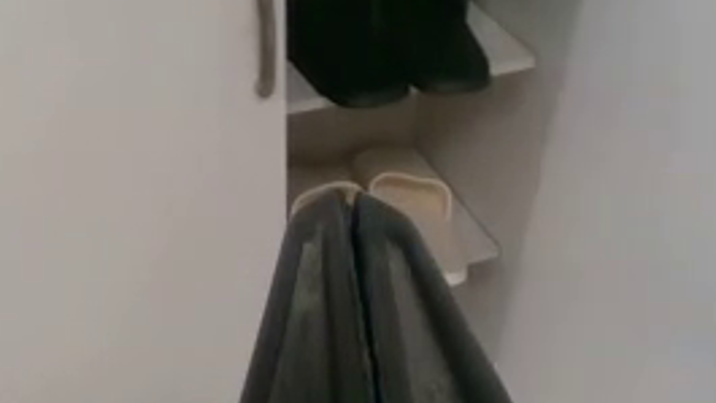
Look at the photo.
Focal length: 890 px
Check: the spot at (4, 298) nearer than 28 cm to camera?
no
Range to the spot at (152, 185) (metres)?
roughly 0.539 m
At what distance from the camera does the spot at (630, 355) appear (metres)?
roughly 0.647 m
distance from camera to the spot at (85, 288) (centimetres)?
roughly 56.4 cm
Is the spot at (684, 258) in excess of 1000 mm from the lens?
no
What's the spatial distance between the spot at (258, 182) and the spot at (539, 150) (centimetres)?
roughly 24.6 cm
